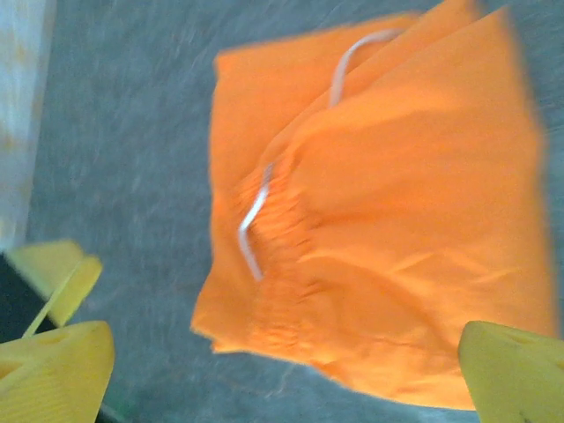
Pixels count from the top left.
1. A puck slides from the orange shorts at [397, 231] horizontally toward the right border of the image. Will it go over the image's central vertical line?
no
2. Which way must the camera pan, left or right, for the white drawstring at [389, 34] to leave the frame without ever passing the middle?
left
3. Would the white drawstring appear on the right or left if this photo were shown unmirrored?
right
